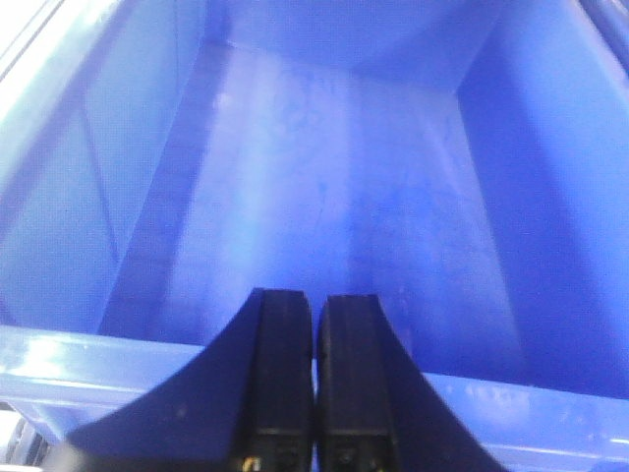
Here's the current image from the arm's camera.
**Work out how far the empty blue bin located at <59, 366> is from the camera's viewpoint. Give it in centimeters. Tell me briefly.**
Somewhere near 14.8 cm.

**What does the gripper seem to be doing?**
It seems to be positioned over a container, perhaps to pick something from it or place something in it.

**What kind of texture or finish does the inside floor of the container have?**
It is mostly smooth, with some faint scuffs and glossy patches of reflected light.

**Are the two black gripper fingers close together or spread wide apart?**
They are close together, with only a narrow gap between them.

